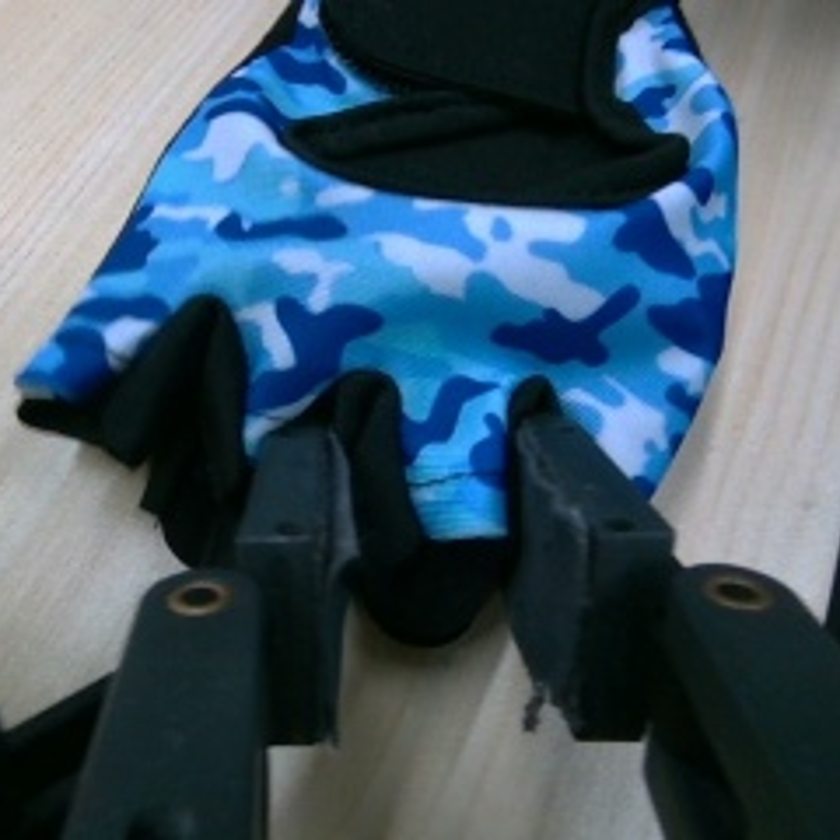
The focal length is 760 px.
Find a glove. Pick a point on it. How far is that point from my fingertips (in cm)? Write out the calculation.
Where the fingertips would meet: pixel (425, 470), depth ≈ 11.4 cm
Glove: pixel (428, 232), depth ≈ 10.6 cm
Forward = object depth - fingertip depth = 10.6 - 11.4 = -0.8 cm
Right of the fingertips ≈ 0.0 cm
Down from the fingertips ≈ -3.4 cm
Straight-line distance = √(forward² + right² + down²) = √((-0.8)² + 0.0² + (-3.4)²) = 3.5 cm
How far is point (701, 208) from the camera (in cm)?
11.0
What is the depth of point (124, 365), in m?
0.091
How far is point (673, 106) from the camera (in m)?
0.116
